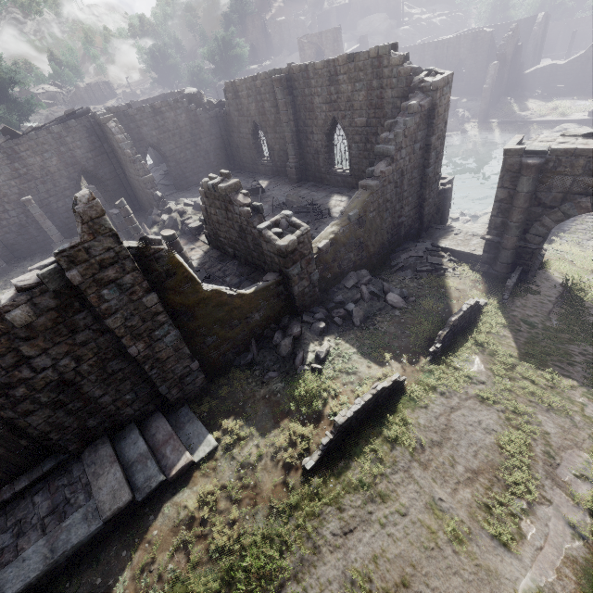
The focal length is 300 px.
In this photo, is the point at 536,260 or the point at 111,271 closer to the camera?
the point at 111,271

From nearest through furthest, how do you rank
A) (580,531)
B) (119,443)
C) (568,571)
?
1. (568,571)
2. (580,531)
3. (119,443)

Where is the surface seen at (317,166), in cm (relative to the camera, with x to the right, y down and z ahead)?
(146, -911, 2075)

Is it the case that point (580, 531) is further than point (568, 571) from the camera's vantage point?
Yes

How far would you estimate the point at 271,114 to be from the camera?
840 inches

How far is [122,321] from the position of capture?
24.9 feet

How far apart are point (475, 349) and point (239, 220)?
10.0 meters

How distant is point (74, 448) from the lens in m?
8.40

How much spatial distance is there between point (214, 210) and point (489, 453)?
13182mm

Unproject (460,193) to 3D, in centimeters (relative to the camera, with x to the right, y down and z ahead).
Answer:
(1556, -977, 2805)

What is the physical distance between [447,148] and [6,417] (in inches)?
1692

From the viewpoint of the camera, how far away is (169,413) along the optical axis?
9.85 m

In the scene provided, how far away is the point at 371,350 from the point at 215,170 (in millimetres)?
24335

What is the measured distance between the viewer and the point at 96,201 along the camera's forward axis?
6367 millimetres

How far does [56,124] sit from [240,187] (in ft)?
58.8

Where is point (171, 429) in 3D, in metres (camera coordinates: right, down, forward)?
(-3.80, 4.06, 9.05)

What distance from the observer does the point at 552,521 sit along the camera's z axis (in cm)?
623

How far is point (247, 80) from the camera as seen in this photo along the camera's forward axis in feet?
69.3

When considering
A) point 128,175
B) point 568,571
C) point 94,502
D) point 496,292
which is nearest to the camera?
point 568,571

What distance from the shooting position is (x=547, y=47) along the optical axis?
5603 centimetres

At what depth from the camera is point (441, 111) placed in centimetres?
1361

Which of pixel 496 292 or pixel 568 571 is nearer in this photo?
pixel 568 571

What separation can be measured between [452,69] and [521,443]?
55210mm
